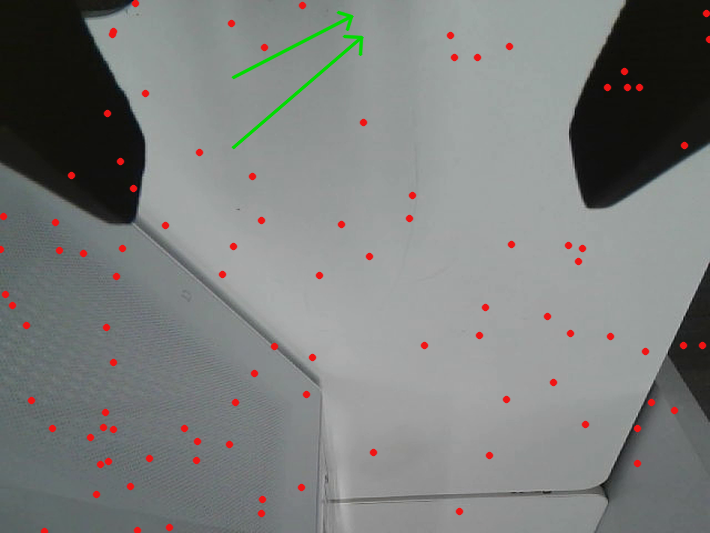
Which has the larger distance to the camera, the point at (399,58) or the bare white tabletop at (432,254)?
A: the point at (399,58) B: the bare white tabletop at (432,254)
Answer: B
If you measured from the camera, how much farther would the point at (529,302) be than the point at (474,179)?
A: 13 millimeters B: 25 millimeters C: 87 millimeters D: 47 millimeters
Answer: C
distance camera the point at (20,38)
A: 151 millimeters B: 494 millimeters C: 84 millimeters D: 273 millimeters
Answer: C
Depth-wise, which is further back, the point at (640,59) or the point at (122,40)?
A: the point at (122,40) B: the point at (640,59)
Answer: A
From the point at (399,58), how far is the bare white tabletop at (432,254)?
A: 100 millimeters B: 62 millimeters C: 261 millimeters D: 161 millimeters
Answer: D
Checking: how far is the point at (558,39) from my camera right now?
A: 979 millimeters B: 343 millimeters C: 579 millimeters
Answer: B
